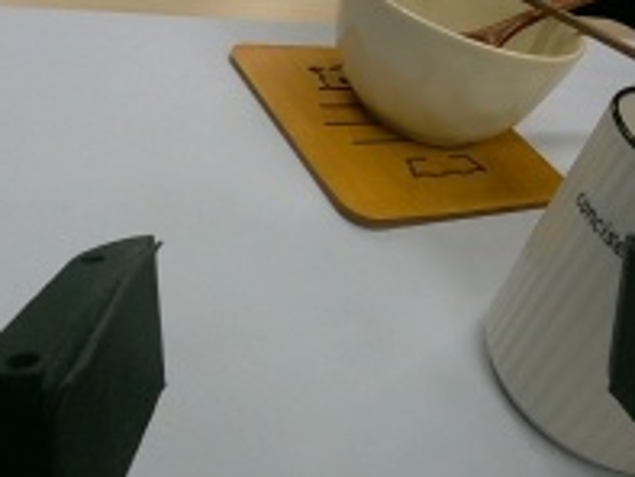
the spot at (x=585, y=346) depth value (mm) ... 202
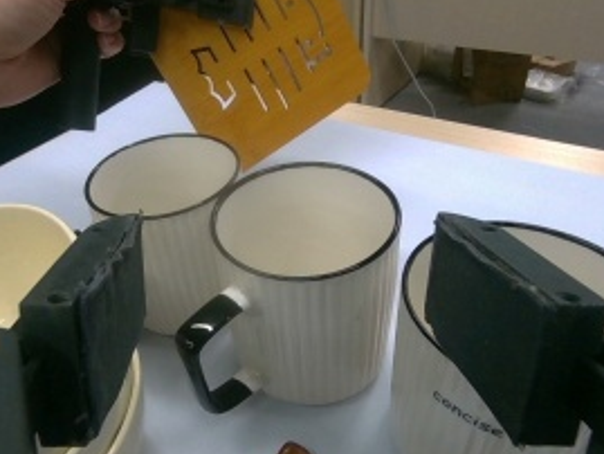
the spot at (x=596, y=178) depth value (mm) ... 410
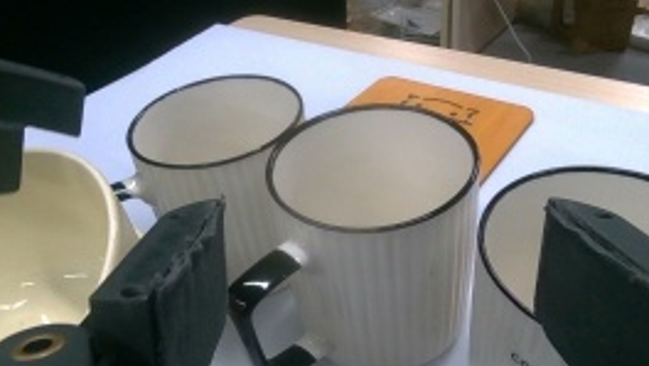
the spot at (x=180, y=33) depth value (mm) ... 1515
